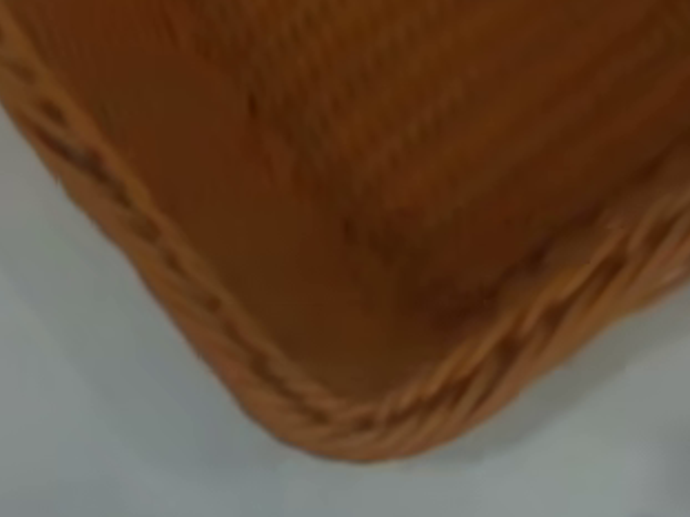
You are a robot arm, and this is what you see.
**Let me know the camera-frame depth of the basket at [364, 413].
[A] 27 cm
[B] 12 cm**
A

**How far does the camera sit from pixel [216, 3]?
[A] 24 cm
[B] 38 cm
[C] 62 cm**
B

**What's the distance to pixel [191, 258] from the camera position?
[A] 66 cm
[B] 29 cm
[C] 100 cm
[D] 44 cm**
B

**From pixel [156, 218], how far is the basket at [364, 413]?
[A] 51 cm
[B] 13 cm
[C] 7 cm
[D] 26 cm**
C

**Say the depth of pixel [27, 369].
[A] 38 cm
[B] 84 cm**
A

